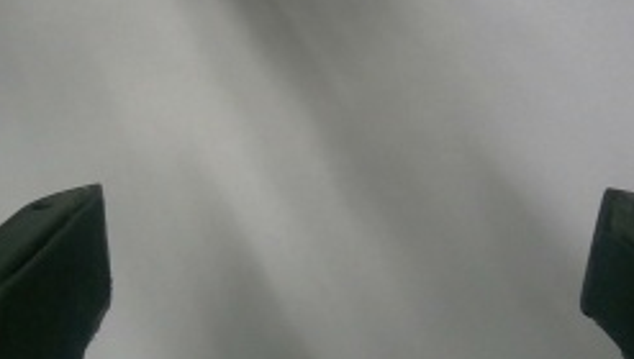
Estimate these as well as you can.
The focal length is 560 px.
Input: I want to know how far point <178, 203> is from the camera.
A: 0.175 meters B: 0.088 meters
Output: A
Input: how about point <496, 65>, is it farther than 0.08 meters from the camera
A: Yes B: No
Output: A
Input: Tell me whether point <370, 124> is closer to the camera than point <68, 319>.
A: Yes B: No
Output: B
Input: What distance separates point <129, 3> from the camera?
A: 0.834 meters B: 0.415 meters C: 0.103 meters D: 0.207 meters
Output: D
Input: What is the depth value of point <476, 119>?
A: 0.073 meters B: 0.191 meters C: 0.118 meters
Output: B
Input: How far is point <496, 65> to point <476, 119>?
A: 0.011 meters B: 0.005 meters C: 0.024 meters D: 0.003 meters
Output: C
